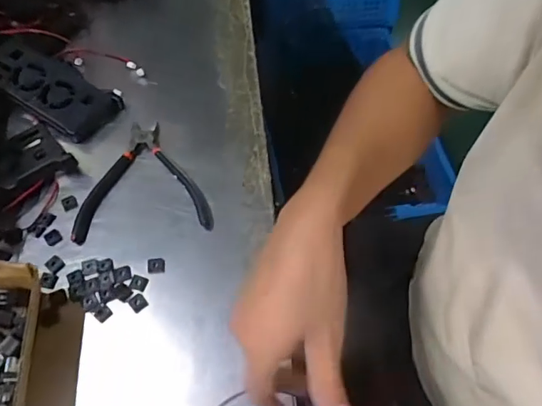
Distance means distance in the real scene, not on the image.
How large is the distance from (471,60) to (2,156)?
417mm

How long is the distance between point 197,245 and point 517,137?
0.899ft

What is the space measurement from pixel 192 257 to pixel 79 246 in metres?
0.11

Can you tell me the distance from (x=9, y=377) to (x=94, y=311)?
8.0cm

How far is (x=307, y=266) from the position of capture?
306 millimetres

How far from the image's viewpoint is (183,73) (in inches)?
21.64

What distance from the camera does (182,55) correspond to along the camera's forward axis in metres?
0.56

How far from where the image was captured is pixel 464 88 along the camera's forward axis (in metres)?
0.37

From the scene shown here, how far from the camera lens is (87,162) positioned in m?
0.51

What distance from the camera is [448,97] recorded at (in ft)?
1.26

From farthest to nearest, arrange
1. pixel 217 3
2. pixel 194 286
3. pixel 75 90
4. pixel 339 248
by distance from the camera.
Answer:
pixel 217 3
pixel 75 90
pixel 194 286
pixel 339 248

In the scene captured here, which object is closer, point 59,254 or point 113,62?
point 59,254

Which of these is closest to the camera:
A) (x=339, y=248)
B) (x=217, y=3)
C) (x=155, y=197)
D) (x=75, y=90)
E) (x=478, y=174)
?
(x=339, y=248)

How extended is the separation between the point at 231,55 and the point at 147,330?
0.32m

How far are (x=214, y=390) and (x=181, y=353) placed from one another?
4.1cm

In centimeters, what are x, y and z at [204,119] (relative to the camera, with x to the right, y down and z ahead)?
(-7.1, -8.9, 50.8)

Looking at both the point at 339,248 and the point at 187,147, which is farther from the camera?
the point at 187,147

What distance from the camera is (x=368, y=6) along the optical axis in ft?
3.99

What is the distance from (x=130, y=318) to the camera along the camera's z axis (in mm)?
411

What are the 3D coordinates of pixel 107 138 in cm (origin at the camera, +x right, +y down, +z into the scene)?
(-17.4, -6.9, 51.0)

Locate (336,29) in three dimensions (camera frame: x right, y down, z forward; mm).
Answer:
(174, -462, 1275)

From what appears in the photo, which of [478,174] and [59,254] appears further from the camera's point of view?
[59,254]

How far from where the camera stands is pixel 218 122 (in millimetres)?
506
